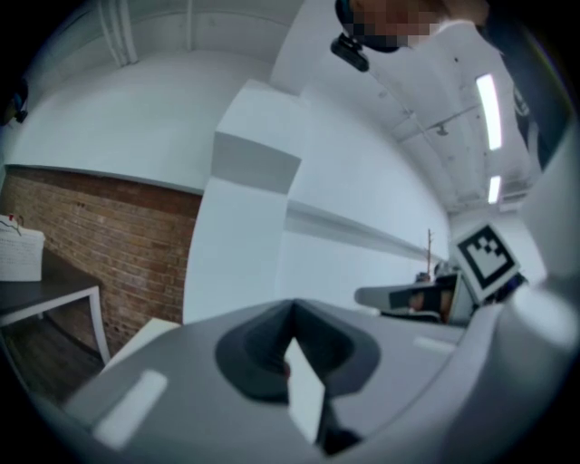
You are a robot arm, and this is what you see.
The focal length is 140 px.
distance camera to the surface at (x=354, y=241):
1.102 metres
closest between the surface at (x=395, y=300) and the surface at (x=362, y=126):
the surface at (x=395, y=300)
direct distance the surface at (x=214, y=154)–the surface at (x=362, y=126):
1.653 metres
